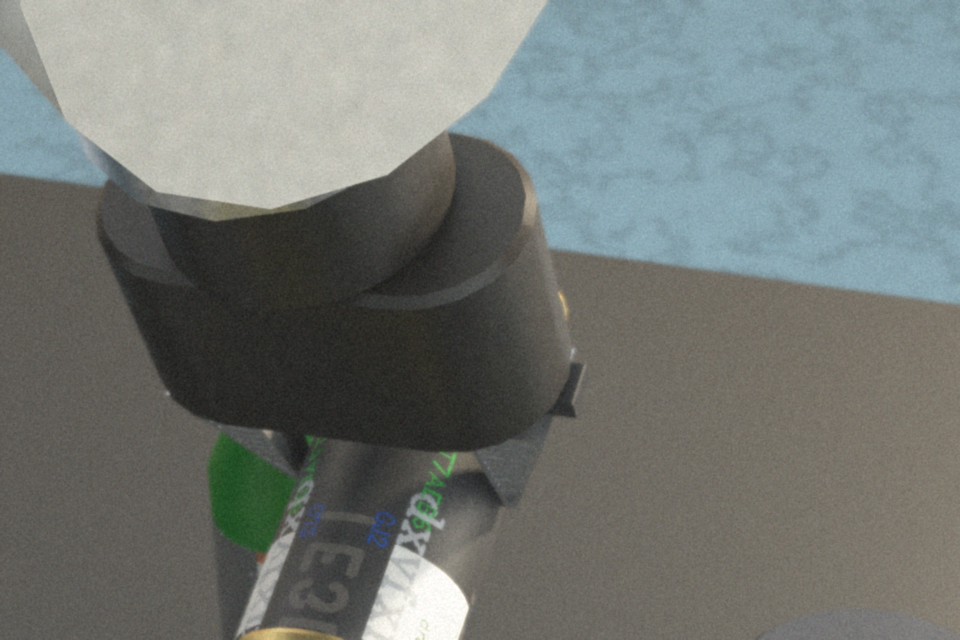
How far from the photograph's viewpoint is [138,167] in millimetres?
458

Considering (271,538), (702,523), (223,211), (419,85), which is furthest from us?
(702,523)

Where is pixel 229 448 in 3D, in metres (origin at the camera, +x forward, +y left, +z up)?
(0.764, 0.075, -0.038)

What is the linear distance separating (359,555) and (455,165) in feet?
0.340

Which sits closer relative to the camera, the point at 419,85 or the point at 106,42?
the point at 106,42

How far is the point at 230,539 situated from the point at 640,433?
0.241m

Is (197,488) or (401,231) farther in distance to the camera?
(197,488)

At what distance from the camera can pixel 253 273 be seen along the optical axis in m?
0.549

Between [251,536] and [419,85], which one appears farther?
[251,536]

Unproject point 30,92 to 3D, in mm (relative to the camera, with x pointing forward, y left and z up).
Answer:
(2854, 500, 253)

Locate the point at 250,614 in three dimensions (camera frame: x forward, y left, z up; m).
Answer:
(0.625, 0.056, -0.072)

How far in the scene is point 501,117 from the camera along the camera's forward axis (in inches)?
110.08

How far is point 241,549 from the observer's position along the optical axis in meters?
0.772

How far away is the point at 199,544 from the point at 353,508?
29.9cm

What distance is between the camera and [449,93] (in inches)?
19.07

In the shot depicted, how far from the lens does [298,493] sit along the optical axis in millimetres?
645

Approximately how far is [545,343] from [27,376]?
46.1 centimetres

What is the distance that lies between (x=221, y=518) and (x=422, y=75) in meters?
0.319

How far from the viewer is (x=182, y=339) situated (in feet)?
1.941

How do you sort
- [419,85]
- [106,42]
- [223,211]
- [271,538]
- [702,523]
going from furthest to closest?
1. [702,523]
2. [271,538]
3. [223,211]
4. [419,85]
5. [106,42]

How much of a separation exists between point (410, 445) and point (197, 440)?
0.382m

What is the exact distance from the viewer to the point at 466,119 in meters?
2.793

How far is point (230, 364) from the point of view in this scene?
0.594 m
